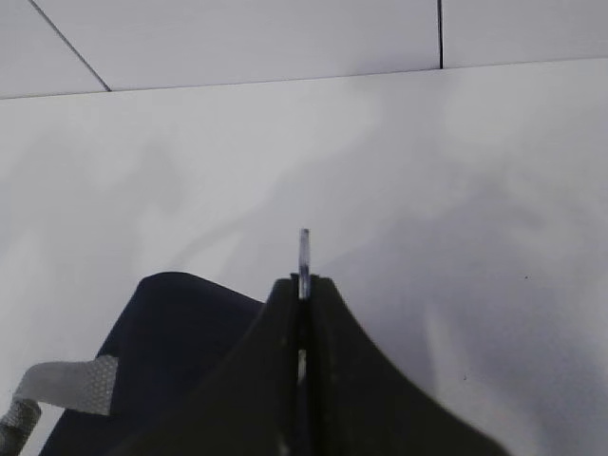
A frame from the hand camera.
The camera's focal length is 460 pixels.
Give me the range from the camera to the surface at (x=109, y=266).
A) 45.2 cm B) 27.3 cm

A) 45.2 cm

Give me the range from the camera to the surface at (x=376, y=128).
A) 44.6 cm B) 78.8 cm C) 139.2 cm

A) 44.6 cm

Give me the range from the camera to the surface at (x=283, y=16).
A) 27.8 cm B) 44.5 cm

B) 44.5 cm

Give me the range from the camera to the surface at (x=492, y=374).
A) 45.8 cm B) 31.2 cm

B) 31.2 cm

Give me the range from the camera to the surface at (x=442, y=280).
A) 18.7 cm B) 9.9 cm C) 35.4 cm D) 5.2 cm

C) 35.4 cm

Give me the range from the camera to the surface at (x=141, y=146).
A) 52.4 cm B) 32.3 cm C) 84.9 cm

A) 52.4 cm

